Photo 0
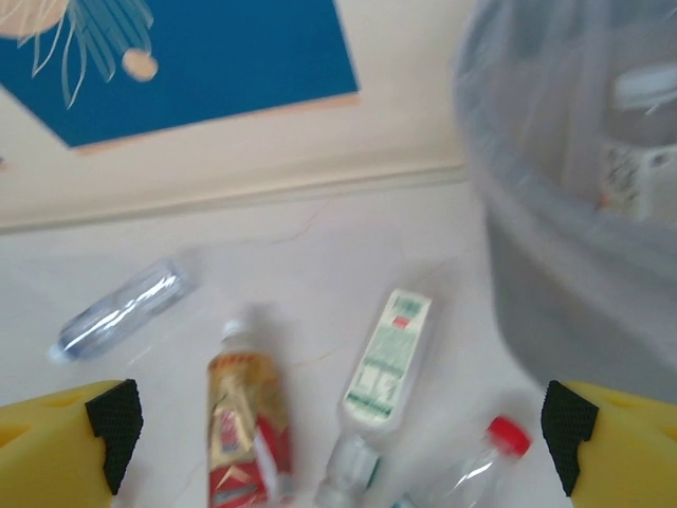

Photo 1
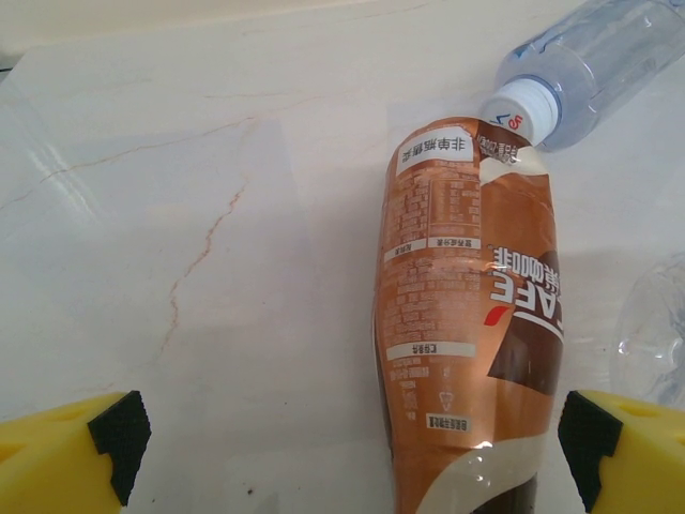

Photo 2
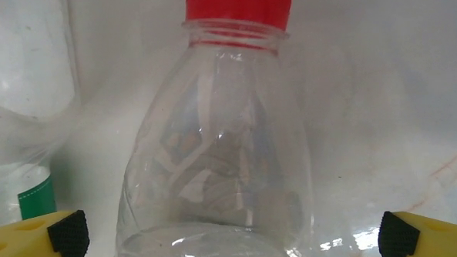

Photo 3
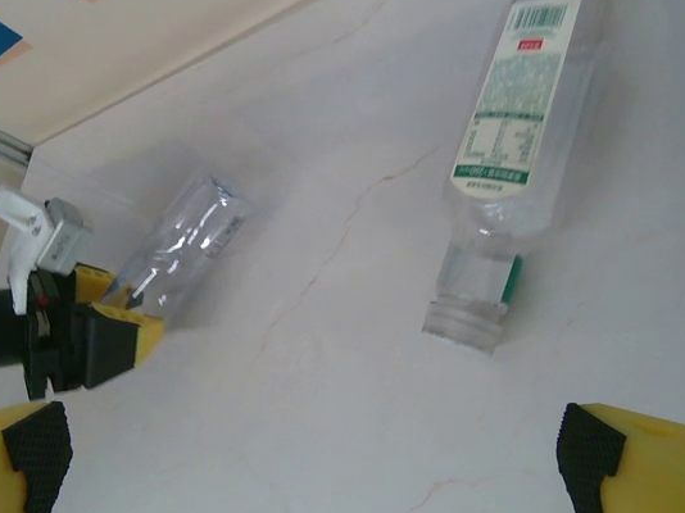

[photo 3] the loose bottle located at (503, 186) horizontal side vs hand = Right.
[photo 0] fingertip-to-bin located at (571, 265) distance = 13.2 cm.
